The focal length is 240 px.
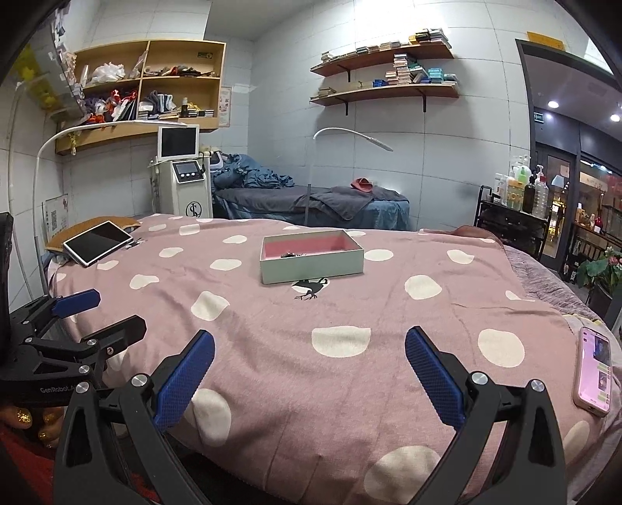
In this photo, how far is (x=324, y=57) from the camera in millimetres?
1403

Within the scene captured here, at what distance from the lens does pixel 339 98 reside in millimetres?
1572

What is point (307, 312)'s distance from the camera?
341 mm

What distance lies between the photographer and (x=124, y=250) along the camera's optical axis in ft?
1.848

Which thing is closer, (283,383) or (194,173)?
(283,383)

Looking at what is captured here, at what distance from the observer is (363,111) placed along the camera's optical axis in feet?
5.186

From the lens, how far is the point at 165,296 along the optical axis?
1.170 feet

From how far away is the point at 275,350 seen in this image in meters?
0.249

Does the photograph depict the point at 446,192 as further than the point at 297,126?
No

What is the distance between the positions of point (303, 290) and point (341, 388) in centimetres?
22.8

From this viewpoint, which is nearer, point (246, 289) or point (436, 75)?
point (246, 289)

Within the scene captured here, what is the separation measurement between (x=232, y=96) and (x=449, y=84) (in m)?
2.665

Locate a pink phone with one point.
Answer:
(594, 371)

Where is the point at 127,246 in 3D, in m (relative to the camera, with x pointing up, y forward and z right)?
(0.050, 0.608, -0.597)

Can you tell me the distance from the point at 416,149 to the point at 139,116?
2.072 meters

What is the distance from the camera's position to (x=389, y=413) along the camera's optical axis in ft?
0.553

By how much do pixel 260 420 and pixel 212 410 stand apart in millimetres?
52

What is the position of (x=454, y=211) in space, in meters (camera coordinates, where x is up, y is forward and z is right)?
(0.325, 1.320, 0.929)
